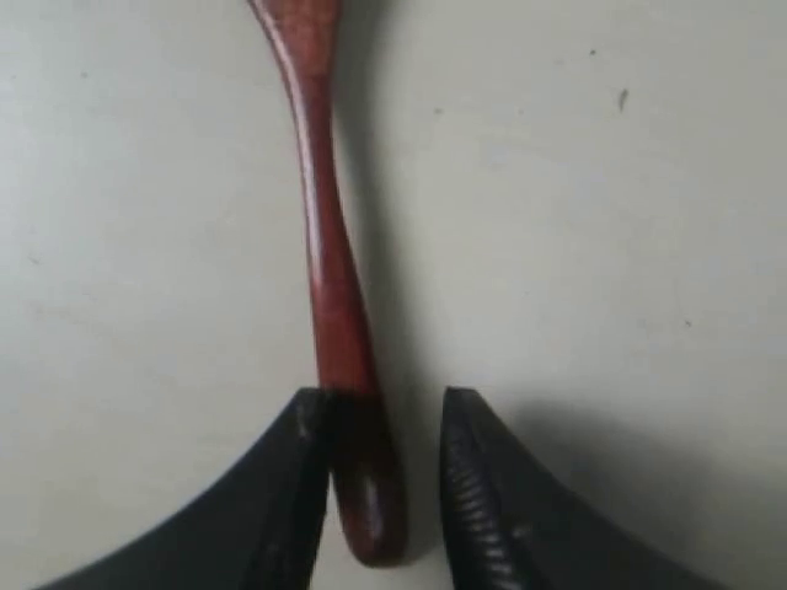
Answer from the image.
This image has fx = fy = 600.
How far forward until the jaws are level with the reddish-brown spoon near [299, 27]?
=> 3.6 centimeters
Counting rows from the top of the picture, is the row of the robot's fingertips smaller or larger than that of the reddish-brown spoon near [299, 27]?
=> larger
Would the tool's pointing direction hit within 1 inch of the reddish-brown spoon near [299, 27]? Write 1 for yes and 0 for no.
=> 0
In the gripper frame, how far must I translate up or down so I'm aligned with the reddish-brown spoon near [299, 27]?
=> 7.5 centimeters up
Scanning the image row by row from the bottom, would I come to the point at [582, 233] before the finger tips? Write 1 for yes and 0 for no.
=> 0
